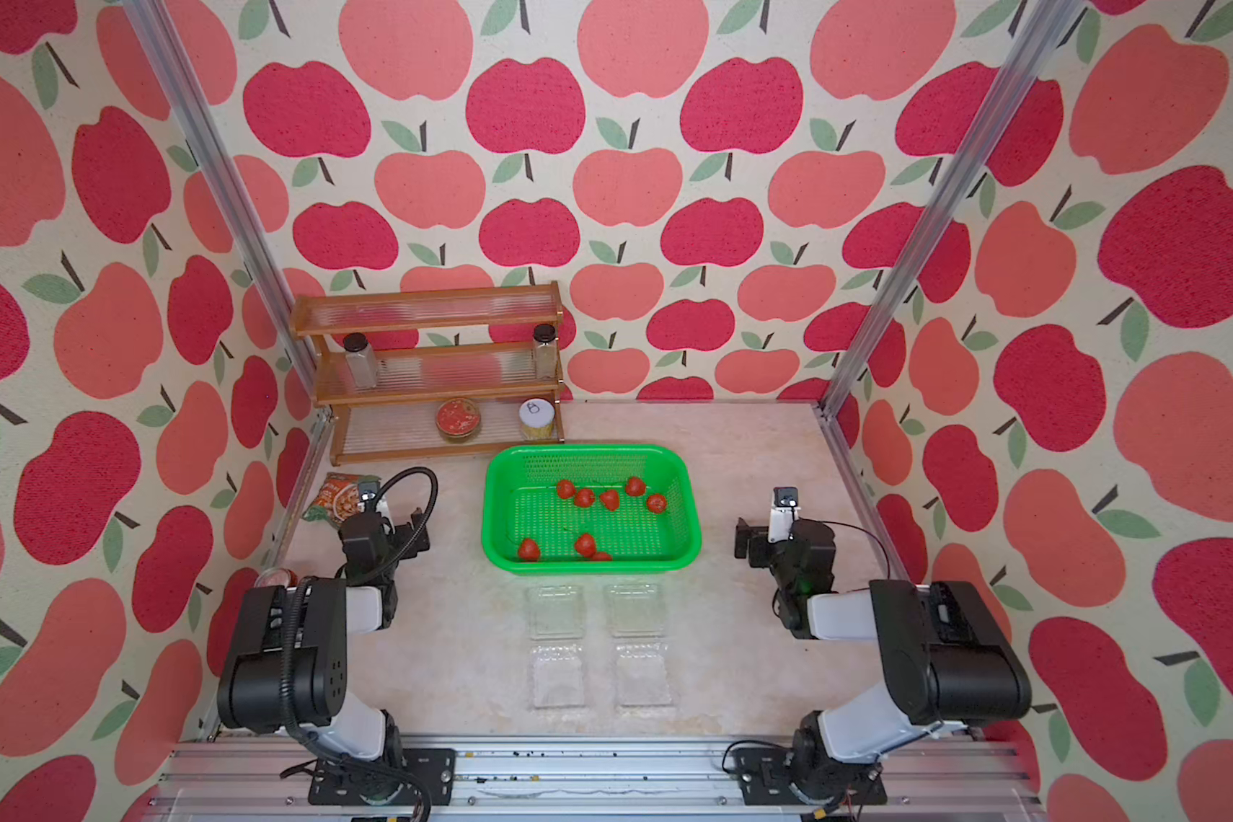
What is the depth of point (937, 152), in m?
0.85
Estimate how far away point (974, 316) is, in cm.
84.7
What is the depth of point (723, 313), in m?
1.10
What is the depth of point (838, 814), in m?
0.73
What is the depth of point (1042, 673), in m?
0.73
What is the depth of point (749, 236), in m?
0.98
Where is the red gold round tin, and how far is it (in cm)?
(458, 420), 113.8 cm
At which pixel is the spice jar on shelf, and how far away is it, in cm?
(545, 343), 100.2 cm
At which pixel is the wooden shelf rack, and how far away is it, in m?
(401, 374), 1.168 m
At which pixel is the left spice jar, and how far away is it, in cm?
(358, 347), 98.4 cm
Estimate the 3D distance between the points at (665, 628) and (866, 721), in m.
0.35
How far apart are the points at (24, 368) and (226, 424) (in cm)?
35.8
